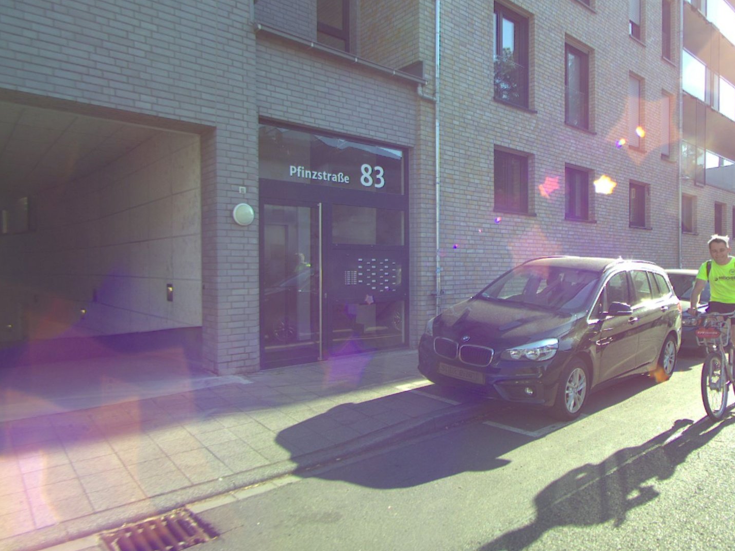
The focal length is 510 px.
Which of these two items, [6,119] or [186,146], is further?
[6,119]

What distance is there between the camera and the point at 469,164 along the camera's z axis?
9352 mm

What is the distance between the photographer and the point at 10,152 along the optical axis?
10171 mm

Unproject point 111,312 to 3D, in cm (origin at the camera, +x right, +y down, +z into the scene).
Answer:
(-518, 72, 1085)

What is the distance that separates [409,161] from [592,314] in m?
4.44

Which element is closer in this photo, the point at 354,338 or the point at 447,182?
the point at 447,182

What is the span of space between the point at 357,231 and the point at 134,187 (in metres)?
4.08

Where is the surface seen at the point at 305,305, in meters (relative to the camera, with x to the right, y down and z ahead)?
(-1.11, 0.53, 9.49)

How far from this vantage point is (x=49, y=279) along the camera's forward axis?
570 inches

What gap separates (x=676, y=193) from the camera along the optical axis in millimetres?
15308

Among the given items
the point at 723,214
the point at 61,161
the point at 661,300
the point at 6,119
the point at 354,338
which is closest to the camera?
the point at 661,300

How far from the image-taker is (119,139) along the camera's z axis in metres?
9.08

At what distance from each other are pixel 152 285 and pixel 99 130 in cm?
249

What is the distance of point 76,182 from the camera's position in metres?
12.8

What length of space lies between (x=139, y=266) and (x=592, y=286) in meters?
7.43

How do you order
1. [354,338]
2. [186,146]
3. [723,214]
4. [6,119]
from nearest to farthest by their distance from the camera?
[186,146]
[6,119]
[354,338]
[723,214]

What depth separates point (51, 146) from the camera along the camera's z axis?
378 inches

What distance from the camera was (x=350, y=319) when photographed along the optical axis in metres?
10.5

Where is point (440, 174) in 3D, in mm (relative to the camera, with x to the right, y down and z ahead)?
(1283, -1696, 8816)

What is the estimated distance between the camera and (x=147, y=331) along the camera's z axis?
9.12 meters

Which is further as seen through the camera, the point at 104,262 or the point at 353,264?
the point at 104,262

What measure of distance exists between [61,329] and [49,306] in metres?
1.11

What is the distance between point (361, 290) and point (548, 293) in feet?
9.36
